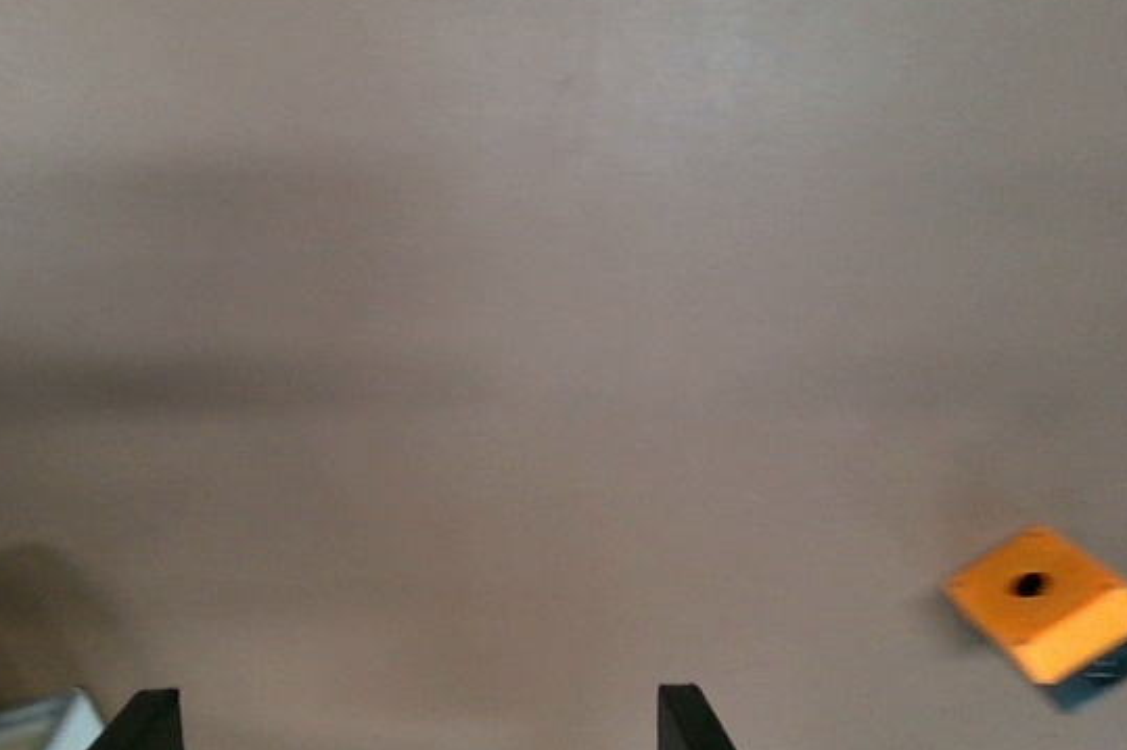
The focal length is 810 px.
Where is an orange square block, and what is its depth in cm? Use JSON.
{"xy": [1038, 602], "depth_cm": 48.9}
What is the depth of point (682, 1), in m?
0.42
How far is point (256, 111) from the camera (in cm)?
42.8
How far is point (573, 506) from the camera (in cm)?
51.2
